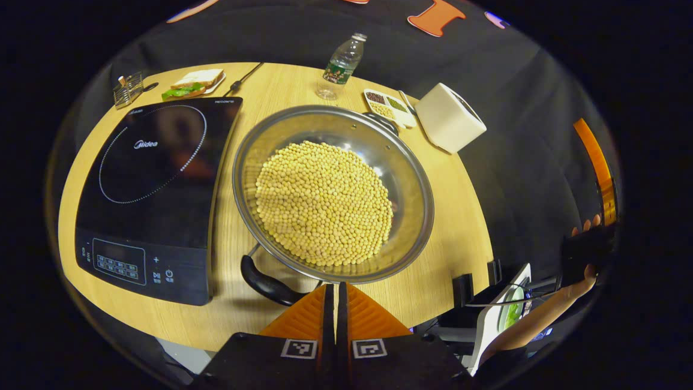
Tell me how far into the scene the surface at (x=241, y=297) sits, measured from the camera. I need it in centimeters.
16.2 centimeters

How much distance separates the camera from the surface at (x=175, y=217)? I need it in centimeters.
13.9 centimeters

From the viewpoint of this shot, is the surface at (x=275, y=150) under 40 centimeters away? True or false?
True

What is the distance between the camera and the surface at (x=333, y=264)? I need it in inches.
8.2 inches

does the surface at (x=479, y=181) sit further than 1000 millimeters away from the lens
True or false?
False

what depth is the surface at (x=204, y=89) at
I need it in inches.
10.7 inches

